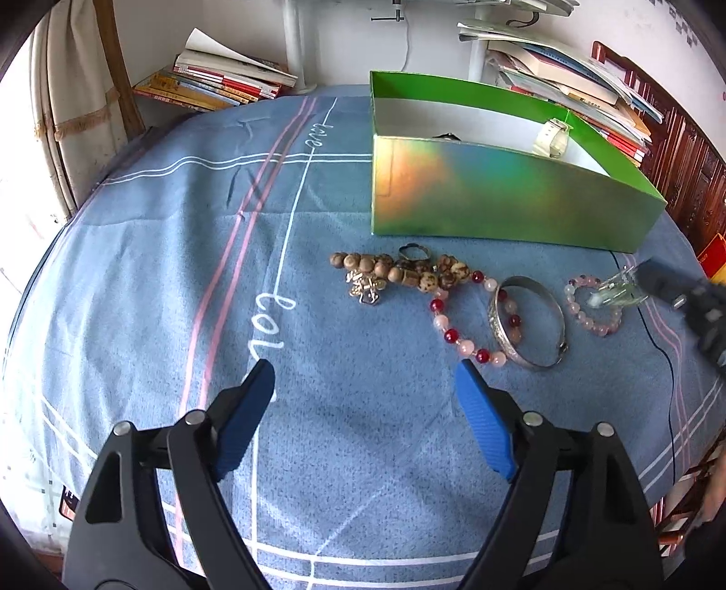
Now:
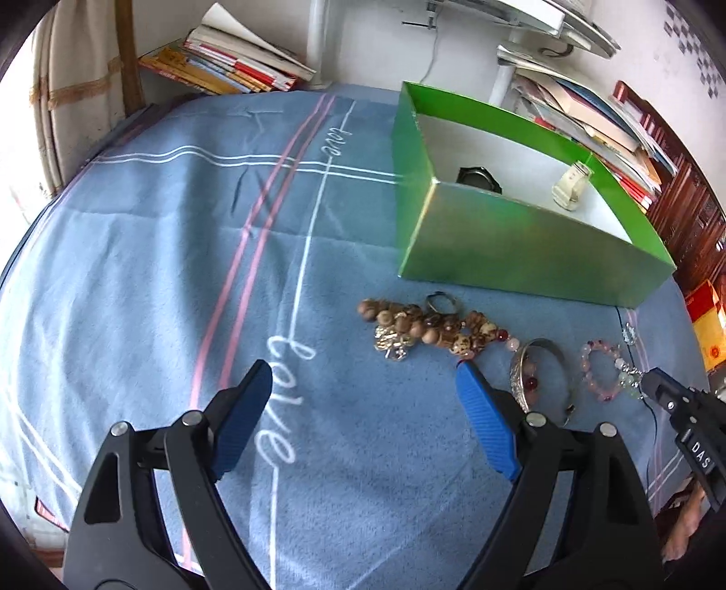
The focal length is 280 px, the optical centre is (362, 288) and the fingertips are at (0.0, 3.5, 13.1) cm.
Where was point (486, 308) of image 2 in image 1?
[460, 255]
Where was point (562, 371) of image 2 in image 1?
[549, 311]
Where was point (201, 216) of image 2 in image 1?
[201, 211]
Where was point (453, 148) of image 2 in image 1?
[424, 123]
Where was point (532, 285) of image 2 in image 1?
[511, 232]
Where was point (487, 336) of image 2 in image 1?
[456, 274]
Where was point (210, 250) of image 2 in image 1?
[208, 235]
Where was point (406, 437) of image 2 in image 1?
[381, 375]
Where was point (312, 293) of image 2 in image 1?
[294, 256]
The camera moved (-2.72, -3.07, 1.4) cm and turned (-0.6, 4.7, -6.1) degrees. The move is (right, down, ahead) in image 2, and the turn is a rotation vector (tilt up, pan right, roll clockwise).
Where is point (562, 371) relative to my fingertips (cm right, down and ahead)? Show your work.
Same point in image 1: (549, 311)
Lens distortion: too large to triangulate
Depth ≈ 14.8 cm
Right of the camera ≈ 13.6 cm
Down from the camera ≈ 5.7 cm
From the fingertips = (right, down, depth) - fingertips = (13.6, 5.7, 14.8) - (0.0, 3.5, 13.1) = (13.6, 2.2, 1.7) cm
Is that point where the fingertips would close? no
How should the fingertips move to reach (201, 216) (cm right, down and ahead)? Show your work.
Same point in image 1: (201, 211)
Lens distortion: too large to triangulate
Depth ≈ 18.2 cm
Right of the camera ≈ -12.2 cm
Down from the camera ≈ -5.4 cm
From the fingertips = (right, down, depth) - fingertips = (-12.2, -5.4, 18.2) - (0.0, 3.5, 13.1) = (-12.2, -8.9, 5.1) cm
Is that point where the fingertips would close? no
